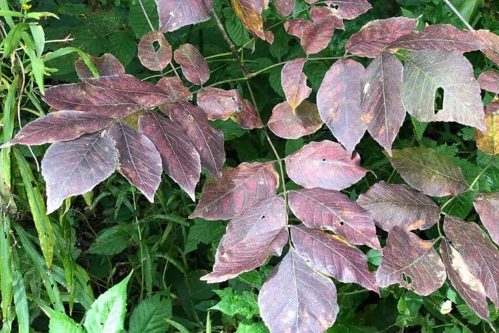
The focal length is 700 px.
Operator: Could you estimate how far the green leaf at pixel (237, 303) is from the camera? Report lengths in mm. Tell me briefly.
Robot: It's 738 millimetres away.
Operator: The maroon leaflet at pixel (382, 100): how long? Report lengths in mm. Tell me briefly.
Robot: Around 85 millimetres long.
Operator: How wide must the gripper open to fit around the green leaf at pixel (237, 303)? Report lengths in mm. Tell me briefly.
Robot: 25 millimetres
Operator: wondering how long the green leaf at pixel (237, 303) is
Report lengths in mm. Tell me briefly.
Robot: It measures roughly 48 millimetres.
